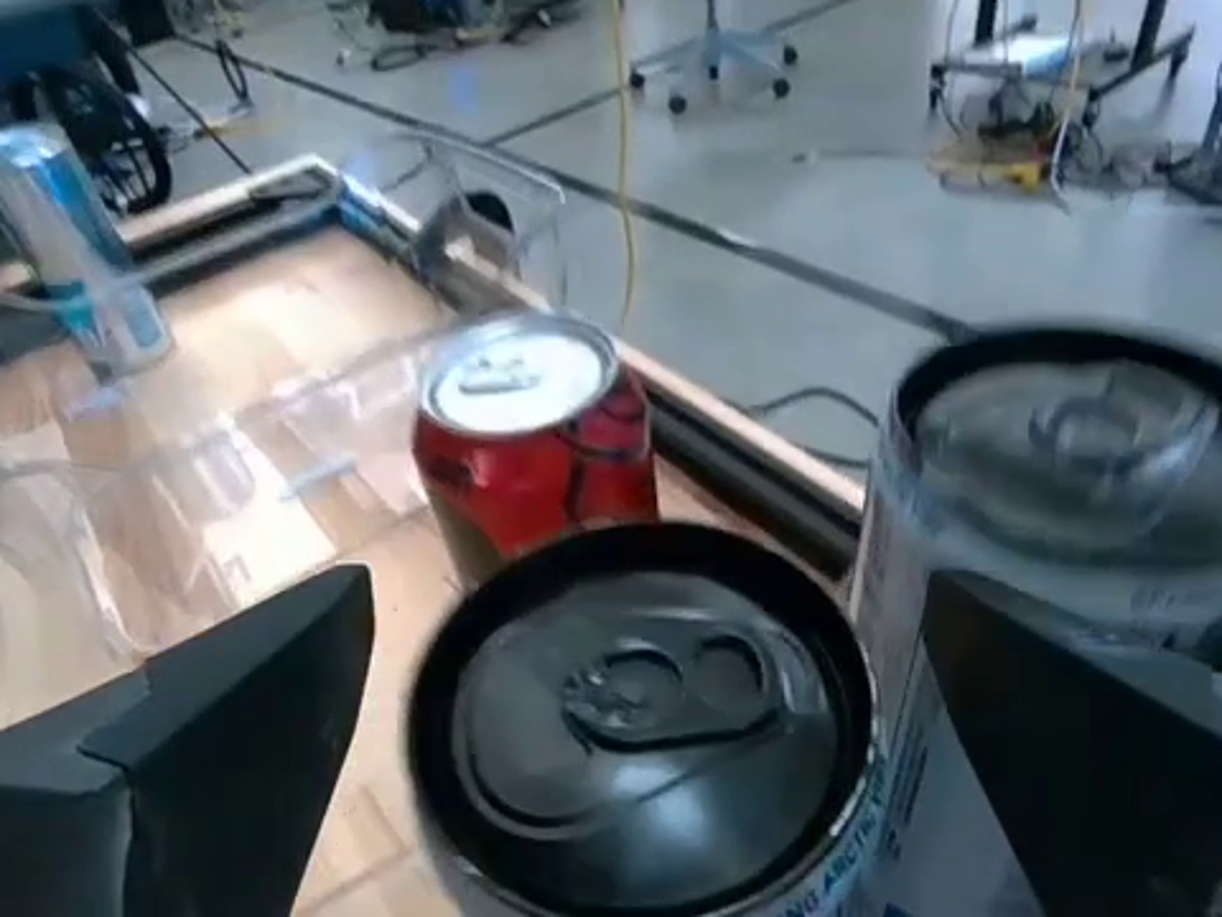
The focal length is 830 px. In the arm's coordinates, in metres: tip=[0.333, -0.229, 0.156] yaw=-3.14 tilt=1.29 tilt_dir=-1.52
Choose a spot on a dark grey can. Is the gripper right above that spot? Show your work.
Dark grey can: pixel (635, 701)
Going straight down, the gripper lands at: (650, 605)
Offset right in the picture ≈ -0.003 m
Offset up in the picture ≈ -0.016 m
Picture right, in the arm's axes = (cos(yaw), sin(yaw)) = (cos(-3.14), sin(-3.14)) = (-1.000, -0.002)
Picture up, in the arm's axes = (-sin(yaw), cos(yaw)) = (0.002, -1.000)
Move = offset right × picture right + offset up × picture up = -0.003 × (-1.000, -0.002) + (-0.016) × (0.002, -1.000) = (0.003, 0.016) m
New position = tip + move = (0.333, -0.229) + (0.003, 0.016) = (0.336, -0.213) m
Distance to move = √(0.003² + 0.016²) = 0.016 m
Lined up (within 0.02 m)? 0.016 < 0.02, so yes
